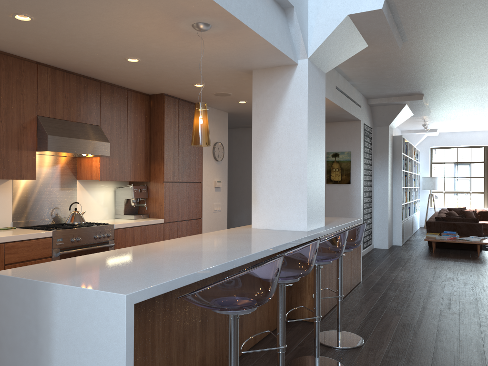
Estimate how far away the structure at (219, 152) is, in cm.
668.0
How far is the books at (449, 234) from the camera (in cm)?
869.4
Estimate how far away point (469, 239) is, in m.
8.151
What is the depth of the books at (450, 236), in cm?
868.8
